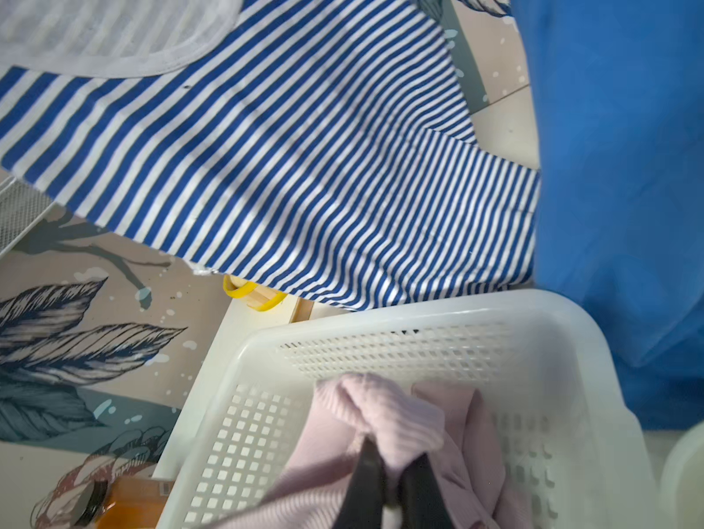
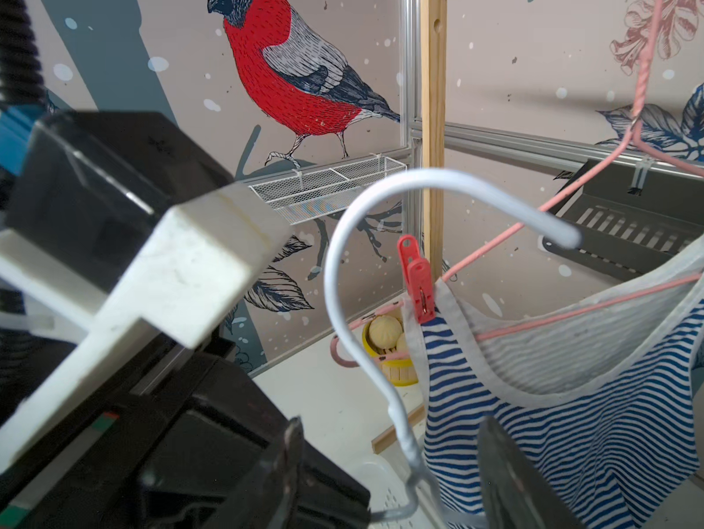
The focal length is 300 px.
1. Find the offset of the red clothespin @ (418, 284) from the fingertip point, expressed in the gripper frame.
1.6 cm right; 0.1 cm up; 8.4 cm forward
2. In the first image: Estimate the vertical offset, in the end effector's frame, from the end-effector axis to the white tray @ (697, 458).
5.2 cm down
